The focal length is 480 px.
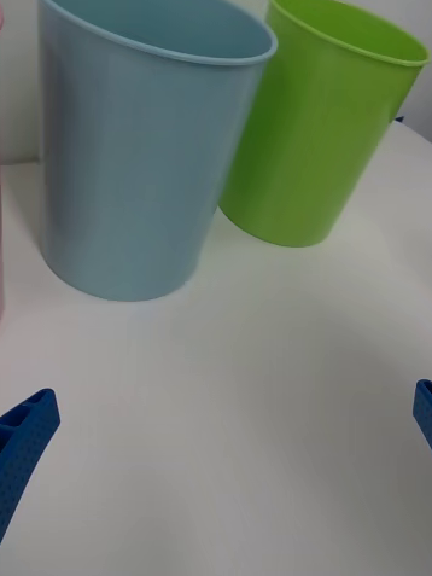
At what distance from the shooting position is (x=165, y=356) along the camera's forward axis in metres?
0.399

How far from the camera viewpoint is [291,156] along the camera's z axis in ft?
1.490

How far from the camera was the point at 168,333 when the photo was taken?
16.34 inches

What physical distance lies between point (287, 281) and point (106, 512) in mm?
281

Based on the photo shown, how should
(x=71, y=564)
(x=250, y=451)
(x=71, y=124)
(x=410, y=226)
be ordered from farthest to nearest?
(x=410, y=226) > (x=250, y=451) > (x=71, y=124) > (x=71, y=564)

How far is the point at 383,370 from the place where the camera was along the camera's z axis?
1.465ft

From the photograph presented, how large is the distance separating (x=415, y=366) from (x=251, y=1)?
0.453 m

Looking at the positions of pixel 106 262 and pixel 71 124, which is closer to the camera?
pixel 71 124

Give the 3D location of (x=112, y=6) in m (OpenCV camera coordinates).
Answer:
(-0.083, -0.227, 0.375)

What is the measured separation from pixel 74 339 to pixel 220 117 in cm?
20.8

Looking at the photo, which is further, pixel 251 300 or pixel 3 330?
pixel 251 300

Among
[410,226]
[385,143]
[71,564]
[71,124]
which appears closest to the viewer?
[71,564]

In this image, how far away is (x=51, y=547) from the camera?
28.9 cm

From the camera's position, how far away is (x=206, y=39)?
391 mm

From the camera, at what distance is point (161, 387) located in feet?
1.243

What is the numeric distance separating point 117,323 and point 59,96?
18.6 centimetres

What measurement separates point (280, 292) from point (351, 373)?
0.107 m

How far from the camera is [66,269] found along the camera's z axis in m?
0.414

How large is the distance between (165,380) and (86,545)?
12.6 cm

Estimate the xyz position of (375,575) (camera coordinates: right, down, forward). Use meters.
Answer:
(0.107, 0.192, 0.319)

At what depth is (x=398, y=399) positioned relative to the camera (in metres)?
0.427

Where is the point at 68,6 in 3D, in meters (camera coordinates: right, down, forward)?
(-0.109, -0.208, 0.344)

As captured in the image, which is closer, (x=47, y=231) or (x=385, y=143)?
(x=47, y=231)
